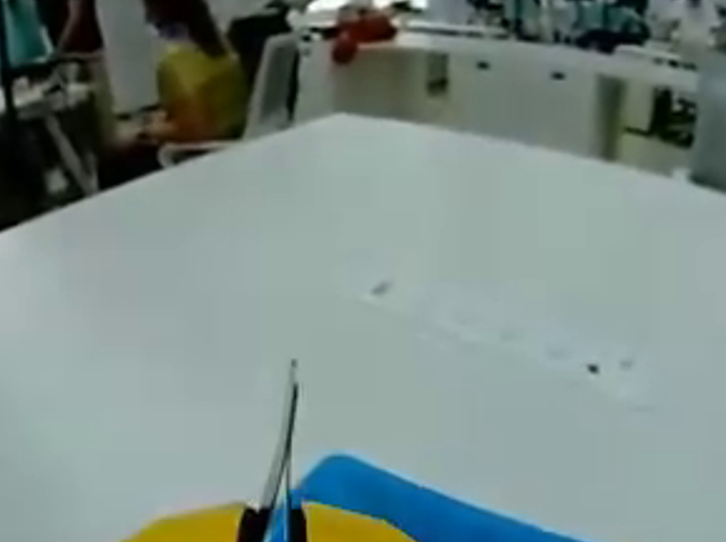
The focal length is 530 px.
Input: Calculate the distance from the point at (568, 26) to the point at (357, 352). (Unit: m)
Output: 5.314 meters
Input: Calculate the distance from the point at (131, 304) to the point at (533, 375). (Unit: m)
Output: 0.341 meters
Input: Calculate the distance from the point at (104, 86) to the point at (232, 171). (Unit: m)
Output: 1.778 meters
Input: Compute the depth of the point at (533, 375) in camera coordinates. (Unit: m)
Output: 0.368 meters
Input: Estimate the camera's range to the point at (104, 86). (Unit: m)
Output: 2.094 meters
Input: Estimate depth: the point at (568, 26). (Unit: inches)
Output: 181.5 inches
